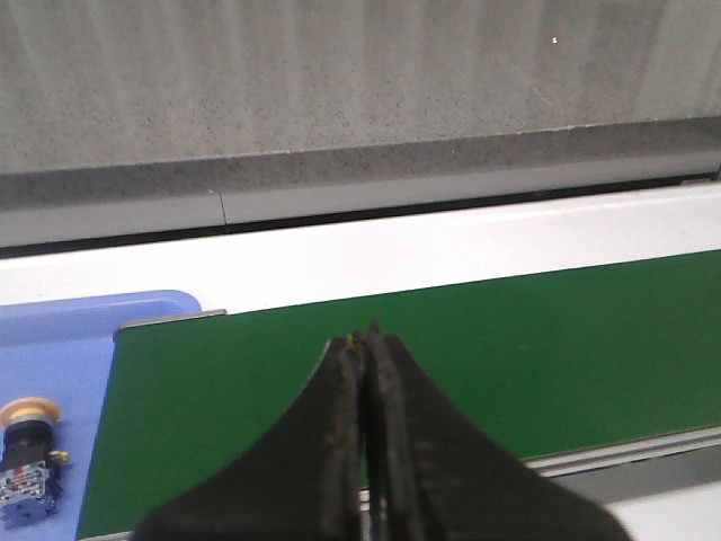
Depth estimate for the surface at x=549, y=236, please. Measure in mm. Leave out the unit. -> 592
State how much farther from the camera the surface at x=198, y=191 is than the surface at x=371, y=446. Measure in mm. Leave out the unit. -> 454
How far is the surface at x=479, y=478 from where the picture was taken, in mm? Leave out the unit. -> 67
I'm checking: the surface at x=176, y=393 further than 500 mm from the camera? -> nope
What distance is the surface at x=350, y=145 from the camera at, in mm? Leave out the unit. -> 557
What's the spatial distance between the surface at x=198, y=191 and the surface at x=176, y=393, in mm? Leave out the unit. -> 255
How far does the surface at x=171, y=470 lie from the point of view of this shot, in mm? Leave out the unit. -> 316
